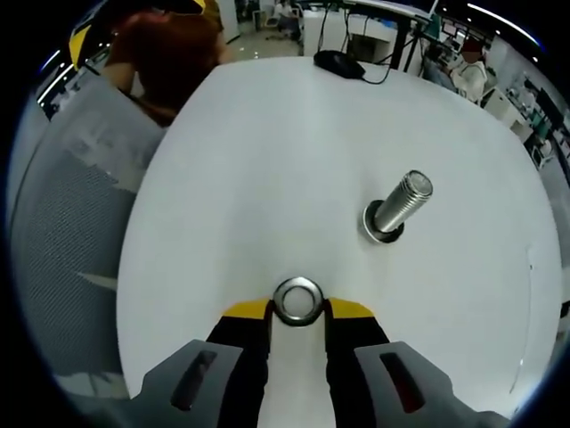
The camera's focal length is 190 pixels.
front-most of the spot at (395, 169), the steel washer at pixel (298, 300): the steel washer at pixel (298, 300)
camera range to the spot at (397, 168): 17 cm
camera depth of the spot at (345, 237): 14 cm
